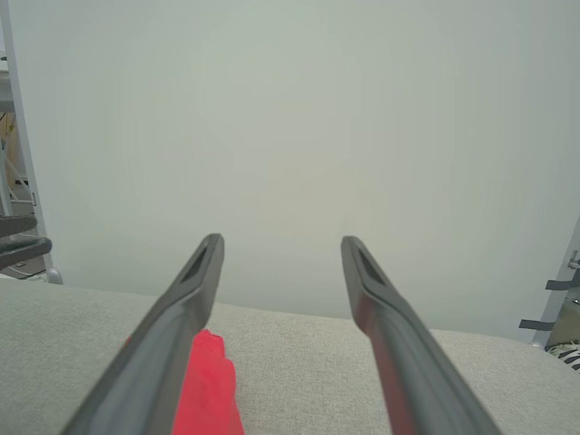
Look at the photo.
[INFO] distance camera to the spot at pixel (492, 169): 0.559 metres
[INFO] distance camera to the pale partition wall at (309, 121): 0.573 metres
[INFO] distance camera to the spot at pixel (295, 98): 0.565 metres
